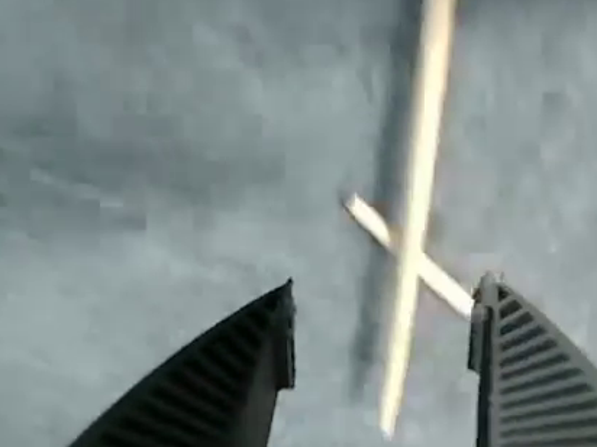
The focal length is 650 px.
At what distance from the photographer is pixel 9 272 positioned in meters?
0.183

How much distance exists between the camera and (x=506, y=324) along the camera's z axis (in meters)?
0.109

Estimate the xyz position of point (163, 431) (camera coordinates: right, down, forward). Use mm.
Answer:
(-19, 29, 93)

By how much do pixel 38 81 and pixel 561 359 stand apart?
122 mm

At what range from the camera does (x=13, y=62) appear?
0.480ft

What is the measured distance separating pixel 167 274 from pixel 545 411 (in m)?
0.117

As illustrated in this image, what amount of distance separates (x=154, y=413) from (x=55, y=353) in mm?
120

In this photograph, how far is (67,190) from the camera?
16.6cm

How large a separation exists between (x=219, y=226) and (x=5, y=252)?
0.191ft

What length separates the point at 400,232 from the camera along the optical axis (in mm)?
172

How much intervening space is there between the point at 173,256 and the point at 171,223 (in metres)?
0.012

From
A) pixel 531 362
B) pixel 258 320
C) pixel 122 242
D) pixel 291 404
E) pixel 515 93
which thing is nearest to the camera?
pixel 531 362

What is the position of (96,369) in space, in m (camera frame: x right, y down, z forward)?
(-0.062, 0.045, 0.208)

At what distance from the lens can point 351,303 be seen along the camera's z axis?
18.8cm

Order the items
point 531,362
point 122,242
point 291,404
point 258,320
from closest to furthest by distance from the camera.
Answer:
point 531,362, point 258,320, point 122,242, point 291,404

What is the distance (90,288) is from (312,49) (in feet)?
0.309

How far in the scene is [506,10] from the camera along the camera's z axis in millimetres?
135

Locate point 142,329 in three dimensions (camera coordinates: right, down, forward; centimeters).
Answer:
(-4.6, 3.1, 19.6)

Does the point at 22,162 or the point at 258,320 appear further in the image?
the point at 22,162

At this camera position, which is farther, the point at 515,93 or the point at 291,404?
the point at 291,404

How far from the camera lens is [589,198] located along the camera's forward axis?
16.4 centimetres

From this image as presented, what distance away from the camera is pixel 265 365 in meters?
0.113

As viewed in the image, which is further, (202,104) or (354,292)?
(354,292)
